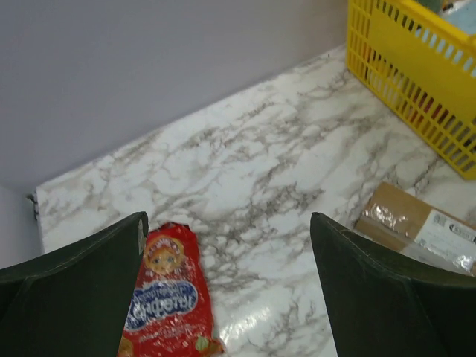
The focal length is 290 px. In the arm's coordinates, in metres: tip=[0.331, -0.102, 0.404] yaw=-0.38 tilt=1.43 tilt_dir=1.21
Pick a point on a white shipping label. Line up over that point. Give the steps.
White shipping label: at (450, 239)
Going straight down, the gripper lands at: (266, 316)
Offset right in the image ≈ 0.276 m
Offset up in the image ≈ 0.086 m
Image right, in the arm's axes = (cos(yaw), sin(yaw)) = (cos(-0.38), sin(-0.38)) = (0.929, -0.371)
Image up, in the arm's axes = (-sin(yaw), cos(yaw)) = (0.371, 0.929)
Move = offset right × image right + offset up × image up = 0.276 × (0.929, -0.371) + 0.086 × (0.371, 0.929) = (0.288, -0.023) m
New position = tip + move = (0.331, -0.102) + (0.288, -0.023) = (0.619, -0.125) m
Length of the move = √(0.288² + (-0.023)²) = 0.289 m
Lined up before the move (within 0.02 m)? 0.289 ≥ 0.02, so no
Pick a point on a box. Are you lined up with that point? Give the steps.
Box: at (399, 221)
Going straight down, the gripper lands at: (266, 316)
Offset right in the image ≈ 0.213 m
Offset up in the image ≈ 0.119 m
Image right, in the arm's axes = (cos(yaw), sin(yaw)) = (cos(-0.38), sin(-0.38)) = (0.929, -0.371)
Image up, in the arm's axes = (-sin(yaw), cos(yaw)) = (0.371, 0.929)
Move = offset right × image right + offset up × image up = 0.213 × (0.929, -0.371) + 0.119 × (0.371, 0.929) = (0.242, 0.032) m
New position = tip + move = (0.331, -0.102) + (0.242, 0.032) = (0.573, -0.070) m
Length of the move = √(0.242² + 0.032²) = 0.244 m
Lined up (within 0.02 m)? 0.244 ≥ 0.02, so no
